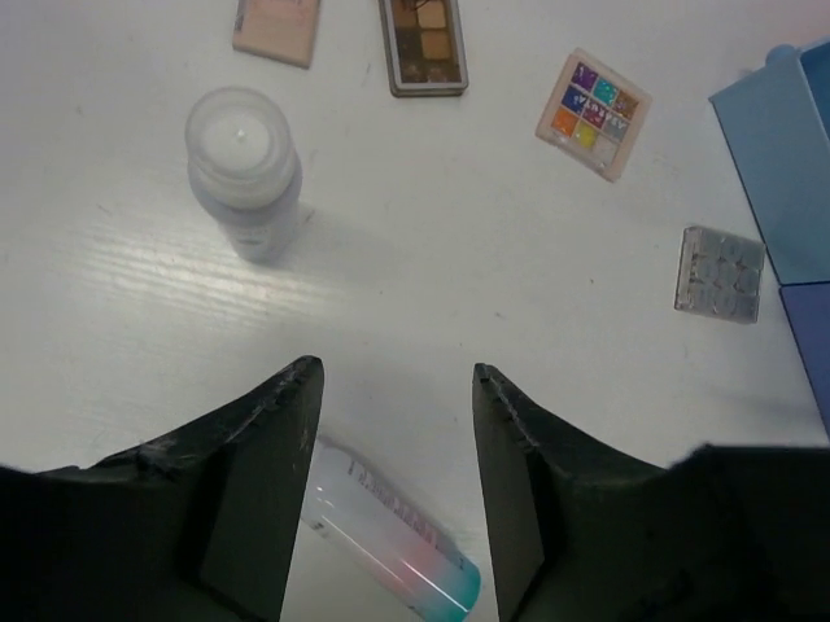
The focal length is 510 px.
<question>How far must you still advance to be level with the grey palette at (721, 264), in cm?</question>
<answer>About 19.8 cm along the axis.</answer>
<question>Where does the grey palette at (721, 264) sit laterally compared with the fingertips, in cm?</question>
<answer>Approximately 24.1 cm to the right.</answer>
